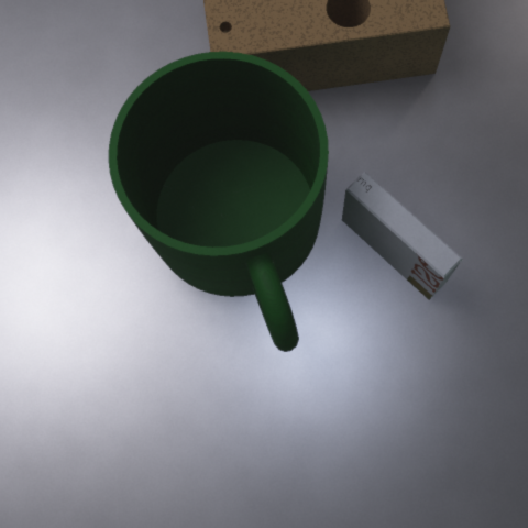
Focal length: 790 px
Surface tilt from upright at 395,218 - 90°
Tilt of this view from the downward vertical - 15°
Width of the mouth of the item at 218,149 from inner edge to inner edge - 0.07 m
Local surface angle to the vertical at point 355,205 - 1°
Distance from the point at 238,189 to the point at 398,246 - 0.08 m
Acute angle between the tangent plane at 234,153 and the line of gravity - 90°
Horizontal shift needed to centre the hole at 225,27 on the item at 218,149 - 0.07 m
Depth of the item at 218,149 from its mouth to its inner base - 0.07 m
